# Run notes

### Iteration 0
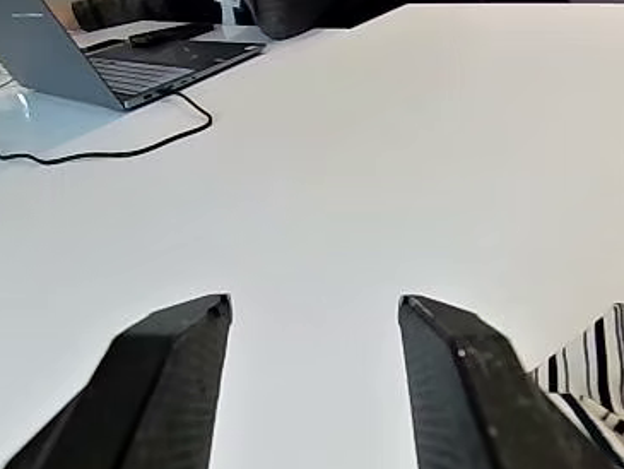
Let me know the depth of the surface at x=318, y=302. 0.286 m
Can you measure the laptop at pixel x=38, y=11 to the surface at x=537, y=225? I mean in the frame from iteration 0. 0.596 m

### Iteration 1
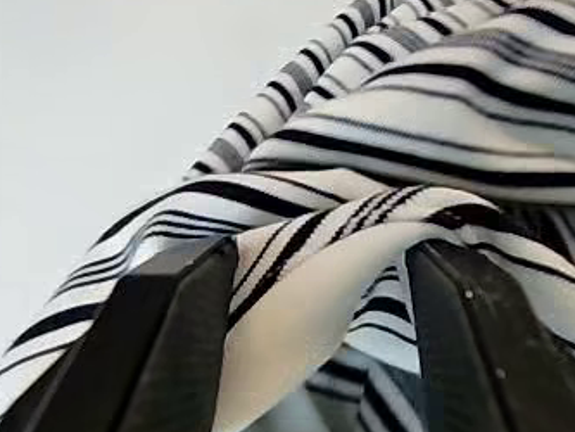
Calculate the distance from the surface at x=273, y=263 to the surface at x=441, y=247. 0.030 m
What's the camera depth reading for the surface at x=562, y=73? 0.114 m
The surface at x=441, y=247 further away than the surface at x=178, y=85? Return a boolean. False
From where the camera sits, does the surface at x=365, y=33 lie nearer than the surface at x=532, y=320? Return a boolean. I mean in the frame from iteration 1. False

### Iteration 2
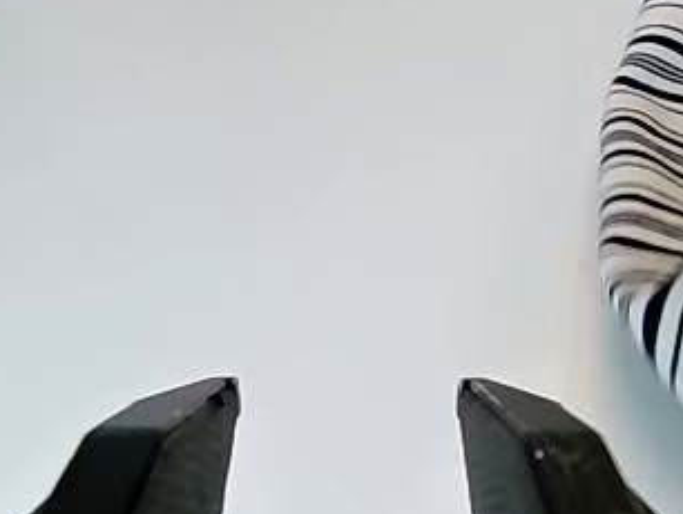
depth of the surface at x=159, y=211 0.250 m
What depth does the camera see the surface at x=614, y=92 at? 0.213 m
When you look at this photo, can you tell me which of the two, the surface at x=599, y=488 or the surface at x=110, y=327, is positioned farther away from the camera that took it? The surface at x=110, y=327
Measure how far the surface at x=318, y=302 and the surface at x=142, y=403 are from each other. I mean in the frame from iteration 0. 0.226 m

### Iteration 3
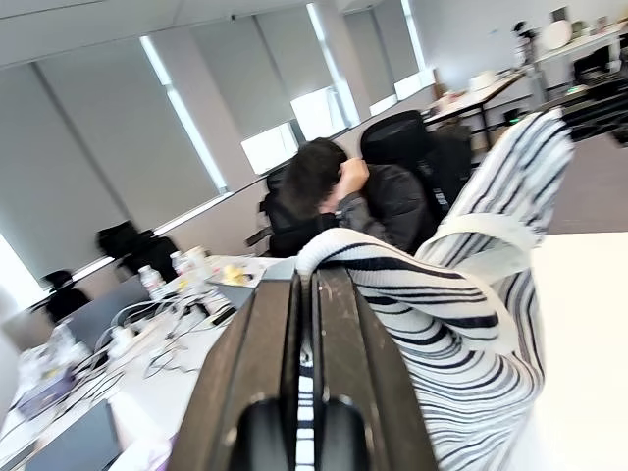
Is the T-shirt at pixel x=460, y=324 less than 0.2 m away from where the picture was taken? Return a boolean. True

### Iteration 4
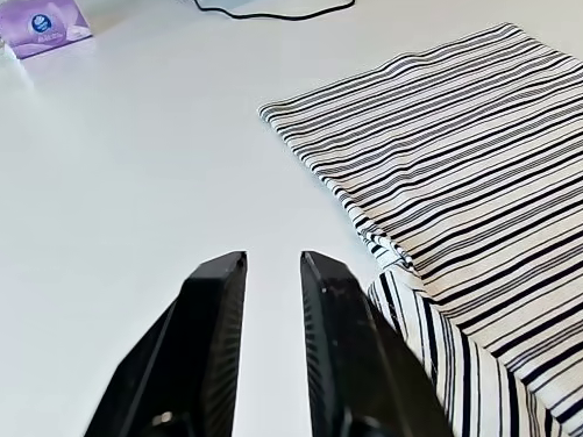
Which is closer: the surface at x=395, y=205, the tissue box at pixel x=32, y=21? The surface at x=395, y=205
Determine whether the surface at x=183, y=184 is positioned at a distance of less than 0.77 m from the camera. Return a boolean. True

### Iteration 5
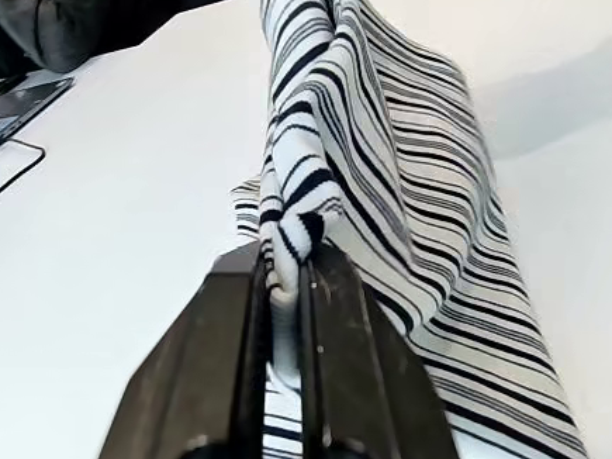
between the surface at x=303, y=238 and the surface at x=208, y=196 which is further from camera The surface at x=208, y=196
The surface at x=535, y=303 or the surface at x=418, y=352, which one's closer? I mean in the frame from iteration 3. The surface at x=418, y=352
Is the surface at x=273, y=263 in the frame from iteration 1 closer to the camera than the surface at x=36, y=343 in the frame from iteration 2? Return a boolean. True
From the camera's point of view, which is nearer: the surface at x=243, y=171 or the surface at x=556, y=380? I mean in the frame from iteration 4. The surface at x=556, y=380
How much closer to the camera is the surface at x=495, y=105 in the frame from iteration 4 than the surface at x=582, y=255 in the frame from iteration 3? 0.286 m
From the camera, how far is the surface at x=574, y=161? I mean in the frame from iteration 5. 0.243 m
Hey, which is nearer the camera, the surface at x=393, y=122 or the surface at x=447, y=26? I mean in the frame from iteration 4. The surface at x=393, y=122
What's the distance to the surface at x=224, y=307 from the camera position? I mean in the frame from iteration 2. 0.206 m
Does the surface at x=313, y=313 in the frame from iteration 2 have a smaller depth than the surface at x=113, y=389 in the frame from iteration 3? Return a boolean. True
